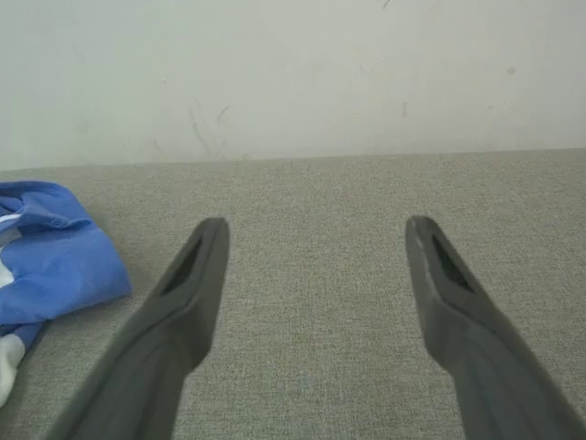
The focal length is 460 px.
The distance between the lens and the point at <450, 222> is 13.3 inches.
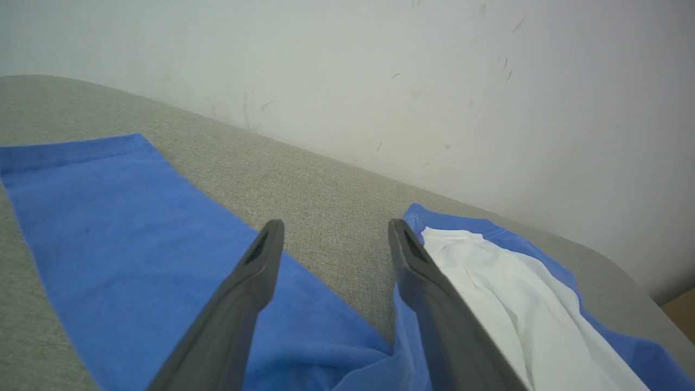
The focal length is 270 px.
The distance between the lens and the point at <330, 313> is 7.3 inches.
